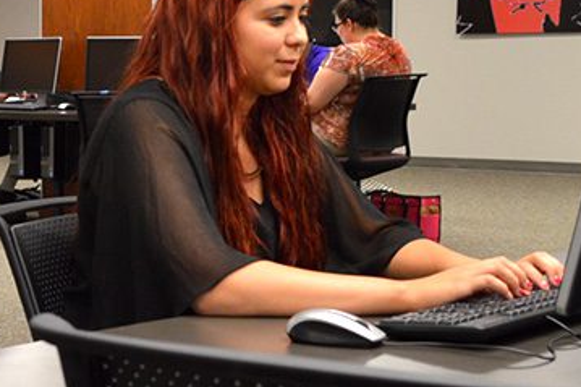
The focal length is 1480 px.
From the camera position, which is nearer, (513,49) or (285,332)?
(285,332)

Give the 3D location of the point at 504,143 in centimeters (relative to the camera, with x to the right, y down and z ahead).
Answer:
(167, -39, 1157)

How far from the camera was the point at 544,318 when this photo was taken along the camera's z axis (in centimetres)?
172

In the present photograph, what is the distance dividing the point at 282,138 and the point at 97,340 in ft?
4.29

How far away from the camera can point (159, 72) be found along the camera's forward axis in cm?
205

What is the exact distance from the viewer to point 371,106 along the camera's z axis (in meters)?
6.74

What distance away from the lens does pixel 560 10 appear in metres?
11.1

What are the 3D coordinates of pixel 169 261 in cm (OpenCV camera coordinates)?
(-15, 8, 180)

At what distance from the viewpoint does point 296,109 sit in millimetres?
2163

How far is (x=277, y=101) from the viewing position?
2.15 meters

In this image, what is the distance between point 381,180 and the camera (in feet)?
35.2

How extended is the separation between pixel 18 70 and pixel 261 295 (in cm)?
670

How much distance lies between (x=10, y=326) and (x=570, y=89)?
6.76 metres

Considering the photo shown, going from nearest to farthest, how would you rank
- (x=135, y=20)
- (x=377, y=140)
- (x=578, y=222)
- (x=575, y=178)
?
(x=578, y=222) → (x=377, y=140) → (x=135, y=20) → (x=575, y=178)

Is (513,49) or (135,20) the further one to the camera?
(513,49)

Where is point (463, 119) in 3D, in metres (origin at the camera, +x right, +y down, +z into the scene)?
(1.37, -0.59, 11.77)

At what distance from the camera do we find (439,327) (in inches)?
63.4

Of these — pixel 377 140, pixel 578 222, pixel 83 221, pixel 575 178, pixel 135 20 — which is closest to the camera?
pixel 578 222

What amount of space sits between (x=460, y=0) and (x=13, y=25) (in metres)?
5.33

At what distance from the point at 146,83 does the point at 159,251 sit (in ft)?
0.99

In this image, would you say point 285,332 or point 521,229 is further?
point 521,229

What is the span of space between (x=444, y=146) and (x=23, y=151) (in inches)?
186

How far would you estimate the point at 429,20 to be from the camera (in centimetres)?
1183
